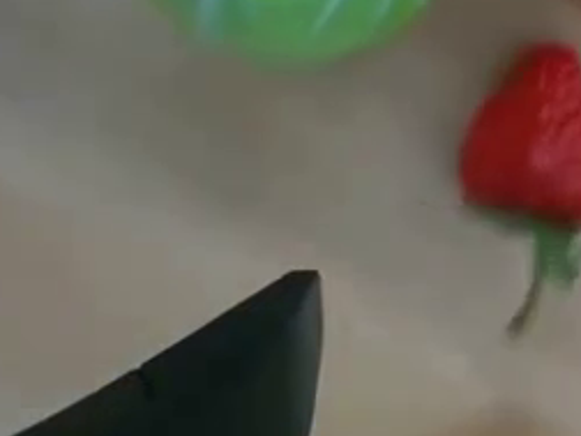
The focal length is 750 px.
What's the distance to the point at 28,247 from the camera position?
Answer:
roughly 18.4 cm
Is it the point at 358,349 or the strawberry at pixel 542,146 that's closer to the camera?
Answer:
the strawberry at pixel 542,146
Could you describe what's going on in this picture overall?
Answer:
A close, blurry view looks onto a pale beige surface with a red strawberry and its green leafy stem at the right. Part of a shiny green object shows at the top edge, and a dark gripper finger reaches in from the bottom left.
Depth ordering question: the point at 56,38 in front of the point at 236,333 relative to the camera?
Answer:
no
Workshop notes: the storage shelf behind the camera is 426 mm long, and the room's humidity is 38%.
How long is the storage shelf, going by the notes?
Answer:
The notes say the storage shelf is 426 mm long.
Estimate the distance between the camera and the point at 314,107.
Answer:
roughly 15.3 cm
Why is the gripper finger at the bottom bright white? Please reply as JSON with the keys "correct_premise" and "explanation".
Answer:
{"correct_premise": false, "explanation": "The gripper finger at the bottom isn't white; it is dark, close to black."}
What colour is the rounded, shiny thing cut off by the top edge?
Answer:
It is bright green.
